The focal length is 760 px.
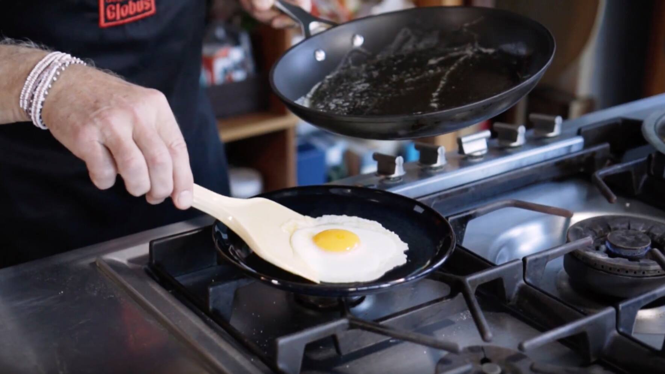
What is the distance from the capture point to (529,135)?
1.10m

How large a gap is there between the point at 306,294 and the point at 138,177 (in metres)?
0.21

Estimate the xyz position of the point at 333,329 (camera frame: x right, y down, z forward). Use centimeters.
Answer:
(0, 12, 65)

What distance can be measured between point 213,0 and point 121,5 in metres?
0.80

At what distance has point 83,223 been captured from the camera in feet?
3.93

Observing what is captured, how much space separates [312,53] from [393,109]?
19 centimetres

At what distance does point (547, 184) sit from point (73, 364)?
66 cm

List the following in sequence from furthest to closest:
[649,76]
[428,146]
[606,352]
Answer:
[649,76] > [428,146] > [606,352]

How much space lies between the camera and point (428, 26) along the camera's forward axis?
3.50 feet

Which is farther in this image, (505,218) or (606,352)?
(505,218)

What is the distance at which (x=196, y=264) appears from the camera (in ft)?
2.73

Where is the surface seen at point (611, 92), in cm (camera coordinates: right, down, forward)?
(86, -29, 233)

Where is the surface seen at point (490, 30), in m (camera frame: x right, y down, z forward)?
(0.22, -0.22, 1.04)

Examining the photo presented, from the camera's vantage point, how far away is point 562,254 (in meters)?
0.75

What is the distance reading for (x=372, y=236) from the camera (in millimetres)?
815

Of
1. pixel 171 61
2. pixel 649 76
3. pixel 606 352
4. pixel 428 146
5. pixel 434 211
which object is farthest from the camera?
pixel 649 76

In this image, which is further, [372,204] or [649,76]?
[649,76]

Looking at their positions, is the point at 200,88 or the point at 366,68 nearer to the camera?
the point at 366,68

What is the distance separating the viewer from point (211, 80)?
6.32 feet

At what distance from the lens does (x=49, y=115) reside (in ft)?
2.58

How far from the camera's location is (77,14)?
112 cm

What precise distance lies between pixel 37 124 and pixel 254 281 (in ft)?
0.96

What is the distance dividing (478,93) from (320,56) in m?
0.23
